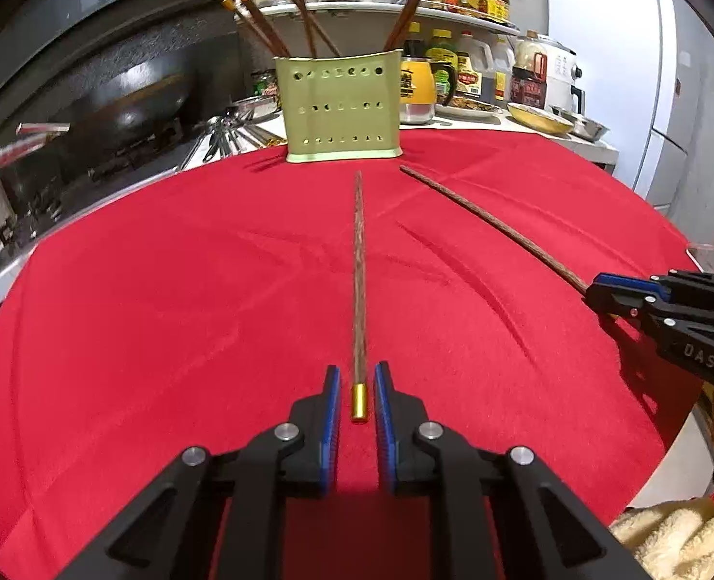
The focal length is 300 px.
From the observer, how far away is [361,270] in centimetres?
18.3

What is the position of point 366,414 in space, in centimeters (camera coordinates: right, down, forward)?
(0.4, 5.2, 11.8)

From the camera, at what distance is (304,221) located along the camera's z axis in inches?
8.99

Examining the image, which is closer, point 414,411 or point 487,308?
point 414,411

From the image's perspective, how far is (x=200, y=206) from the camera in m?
0.265

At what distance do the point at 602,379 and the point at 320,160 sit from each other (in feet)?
1.115

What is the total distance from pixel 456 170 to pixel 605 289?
21.3 centimetres

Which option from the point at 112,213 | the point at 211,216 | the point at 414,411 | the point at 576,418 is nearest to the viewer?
the point at 414,411

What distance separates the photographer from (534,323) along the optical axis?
0.149 meters

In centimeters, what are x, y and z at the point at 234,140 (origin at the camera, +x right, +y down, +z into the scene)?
(-21.9, -27.3, 45.8)

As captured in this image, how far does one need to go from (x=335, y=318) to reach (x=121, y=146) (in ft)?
1.909

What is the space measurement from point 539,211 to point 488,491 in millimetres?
263

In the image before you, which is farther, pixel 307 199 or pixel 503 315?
pixel 307 199

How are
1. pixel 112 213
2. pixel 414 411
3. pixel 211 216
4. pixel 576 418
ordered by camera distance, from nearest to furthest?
pixel 414 411
pixel 576 418
pixel 211 216
pixel 112 213

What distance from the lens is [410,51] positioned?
2.084ft

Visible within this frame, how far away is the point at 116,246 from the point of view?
22.9 cm

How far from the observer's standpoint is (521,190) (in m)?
0.271

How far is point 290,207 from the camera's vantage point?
24.5 cm

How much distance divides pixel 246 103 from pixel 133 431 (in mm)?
679

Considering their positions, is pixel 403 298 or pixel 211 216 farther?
pixel 211 216

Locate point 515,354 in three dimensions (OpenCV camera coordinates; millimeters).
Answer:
(81, 32, 135)

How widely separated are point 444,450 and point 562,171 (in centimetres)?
43.7

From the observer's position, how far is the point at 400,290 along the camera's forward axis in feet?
0.559
